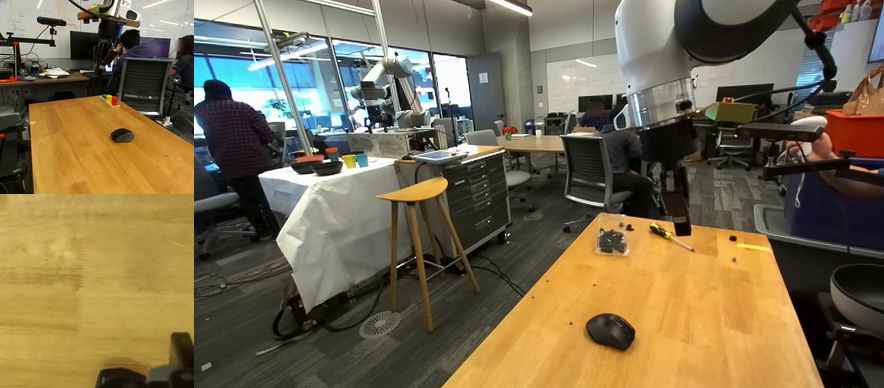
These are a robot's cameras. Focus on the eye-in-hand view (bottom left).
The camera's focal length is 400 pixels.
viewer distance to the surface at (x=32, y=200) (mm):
442
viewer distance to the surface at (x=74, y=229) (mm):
441
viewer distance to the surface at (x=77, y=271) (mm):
443
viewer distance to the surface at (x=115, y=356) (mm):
444
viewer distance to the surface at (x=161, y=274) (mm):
438
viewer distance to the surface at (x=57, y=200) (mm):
441
